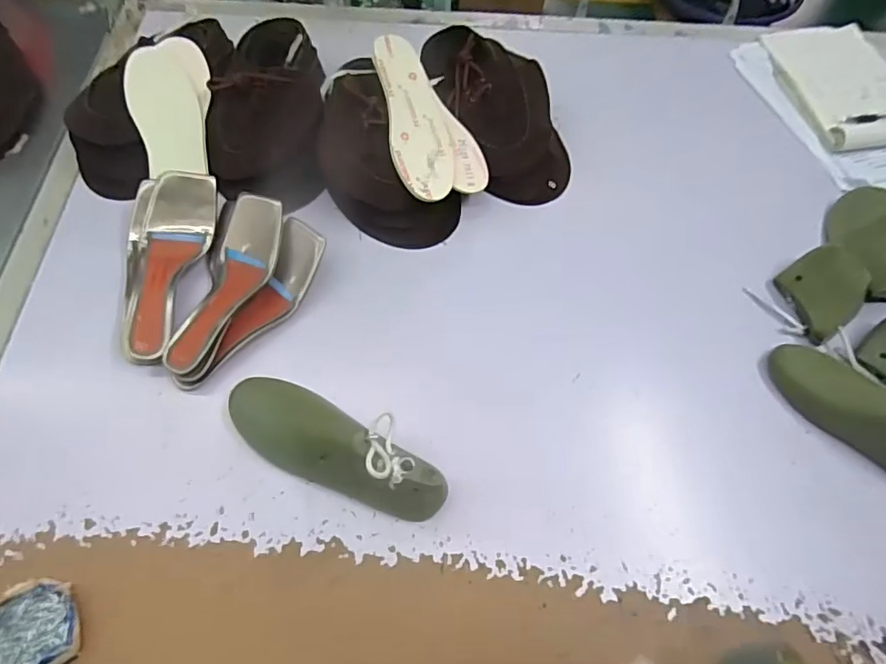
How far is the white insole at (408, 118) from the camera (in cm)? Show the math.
Edge pixels: (395, 35), (433, 203)
Actual span ≈ 21.9 cm
Span in the image = √((433 − 395)² + (203 − 35)²) = 172 px
Focal length ≈ 550 px
Depth = focal length × actual span / span in the image = 550 × 21.9 / 172 = 70.0 cm
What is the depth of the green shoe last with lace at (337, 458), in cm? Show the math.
Edge pixels: (227, 400), (447, 492)
Actual span ≈ 23.8 cm
Span in the image = √((447 − 227)² + (492 − 400)²) = 238 px
Depth = focal length × actual span / span in the image = 550 × 23.8 / 238 = 55.0 cm
